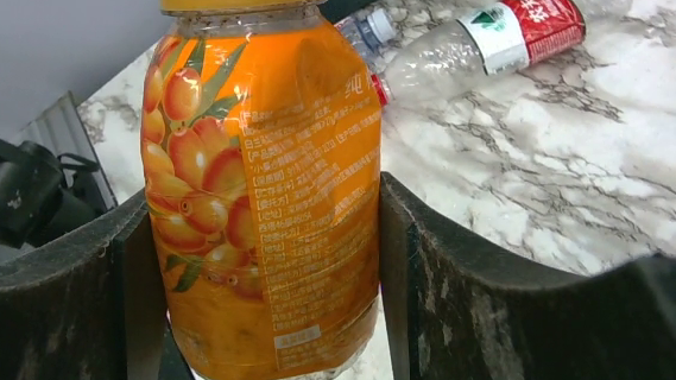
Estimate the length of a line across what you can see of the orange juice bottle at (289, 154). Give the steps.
Real size: about 5.7 cm
Endpoints: (143, 154), (378, 154)
Size in the image = 378 - 143 = 235 px
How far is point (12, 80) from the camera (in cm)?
66.5
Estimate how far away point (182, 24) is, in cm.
10.2
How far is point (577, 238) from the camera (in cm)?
31.4
